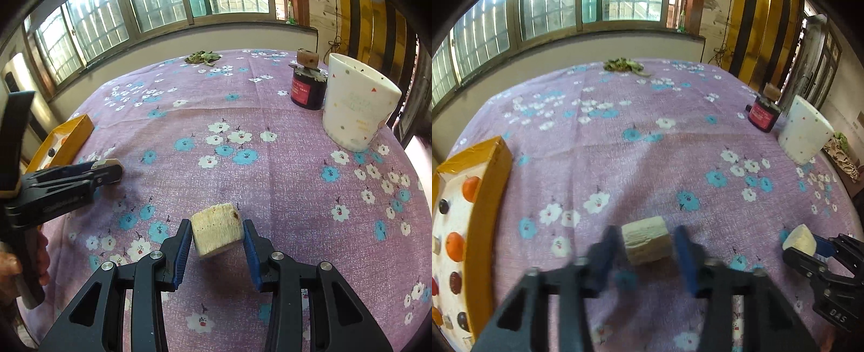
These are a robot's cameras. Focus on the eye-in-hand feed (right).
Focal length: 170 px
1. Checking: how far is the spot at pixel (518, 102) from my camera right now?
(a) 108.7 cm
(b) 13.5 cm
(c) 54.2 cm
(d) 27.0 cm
(d) 27.0 cm
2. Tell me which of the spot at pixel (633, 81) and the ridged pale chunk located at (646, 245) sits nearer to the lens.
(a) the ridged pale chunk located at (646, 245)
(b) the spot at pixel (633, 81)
(a) the ridged pale chunk located at (646, 245)
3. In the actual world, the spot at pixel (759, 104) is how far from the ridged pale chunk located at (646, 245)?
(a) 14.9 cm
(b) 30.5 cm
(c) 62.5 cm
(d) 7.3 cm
(b) 30.5 cm
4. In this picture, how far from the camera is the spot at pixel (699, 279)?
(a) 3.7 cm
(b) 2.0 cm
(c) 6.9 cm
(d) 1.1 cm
(c) 6.9 cm
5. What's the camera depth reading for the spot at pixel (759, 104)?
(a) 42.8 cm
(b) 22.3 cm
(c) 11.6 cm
(b) 22.3 cm
